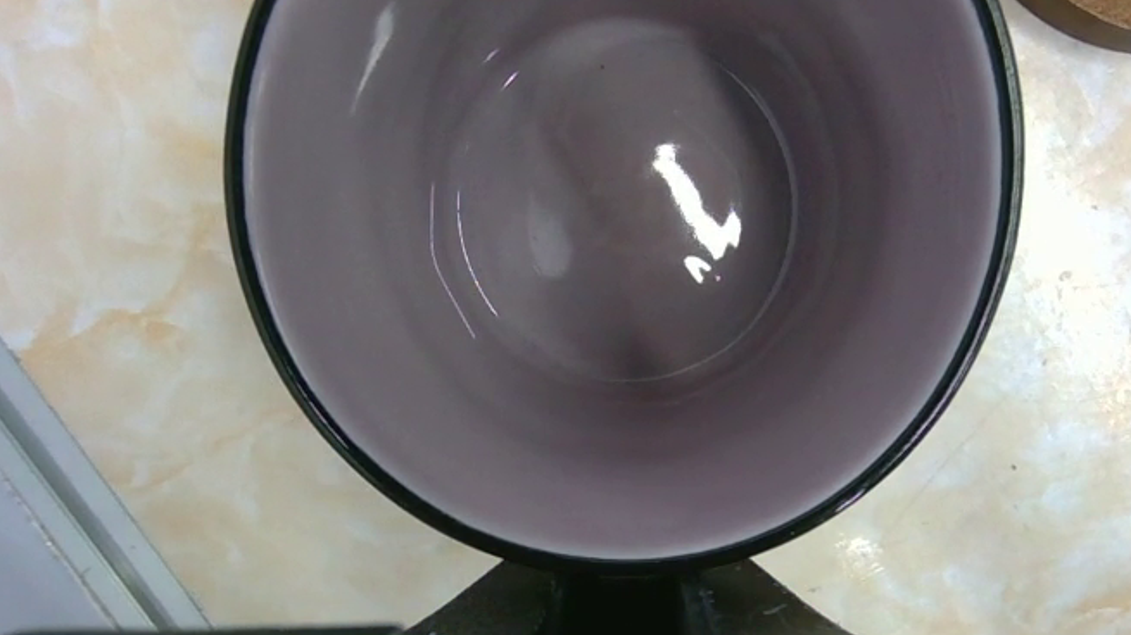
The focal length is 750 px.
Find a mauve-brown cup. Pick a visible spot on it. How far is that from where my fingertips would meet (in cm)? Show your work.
Where the fingertips would meet: pixel (630, 502), depth: about 14.9 cm
Mauve-brown cup: pixel (625, 214), depth: about 14.8 cm
Forward = object depth - fingertip depth = 14.8 - 14.9 = -0.1 cm
Right of the fingertips: about -0.1 cm
Down from the fingertips: about -5.7 cm
Total distance = sqrt(forward^2 + right^2 + down^2) = sqrt((-0.1)^2 + (-0.1)^2 + (-5.7)^2) = 5.7 cm
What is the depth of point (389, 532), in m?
0.19
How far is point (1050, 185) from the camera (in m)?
0.18
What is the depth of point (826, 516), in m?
0.09
